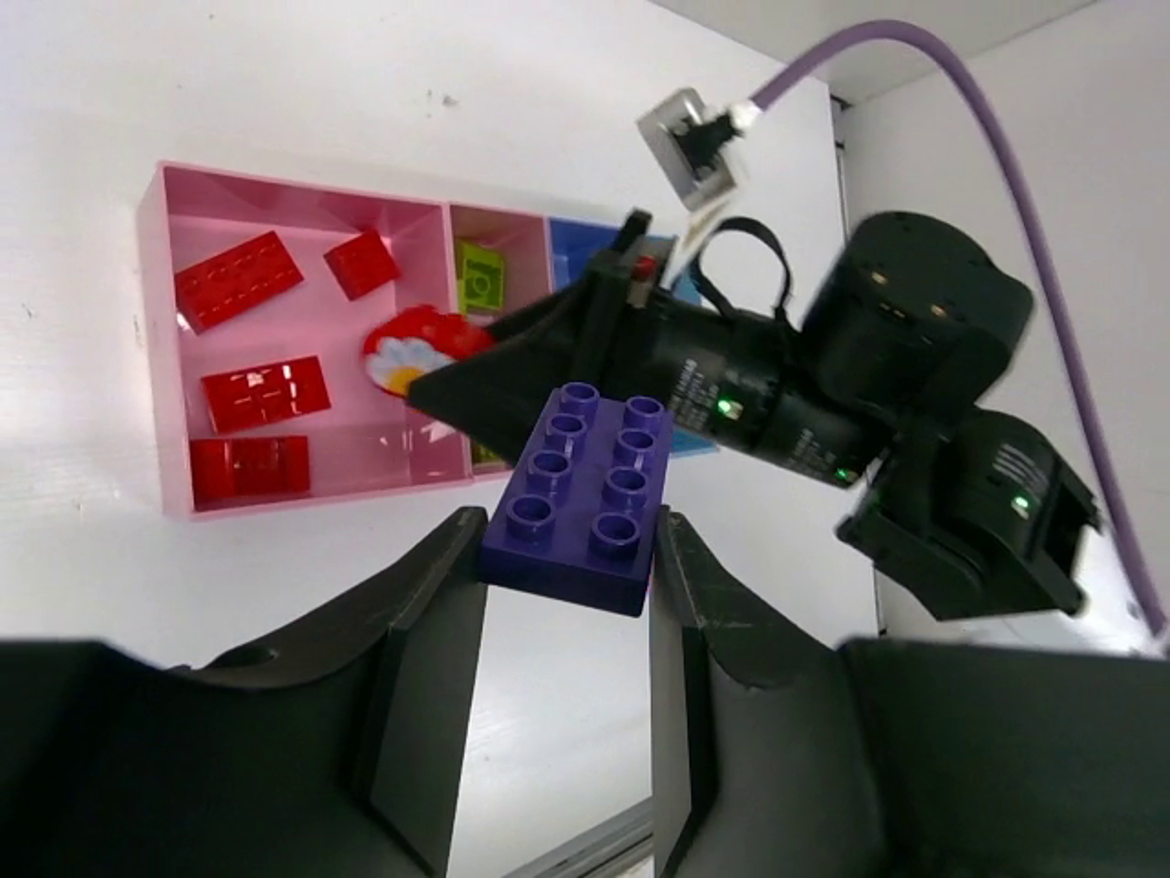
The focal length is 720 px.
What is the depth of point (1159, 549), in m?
0.691
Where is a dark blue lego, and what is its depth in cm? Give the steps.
Pixel: (582, 498)
Opposite edges: (510, 478), (657, 510)
Span in the image = sqrt((657 - 510)**2 + (510 - 478)**2) = 150 px
Physical span ~ 3.1 cm
Depth = focal length * physical span / span in the image = 720 * 3.1 / 150 = 14.9 cm
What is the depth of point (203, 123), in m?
0.402
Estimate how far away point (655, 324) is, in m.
0.288
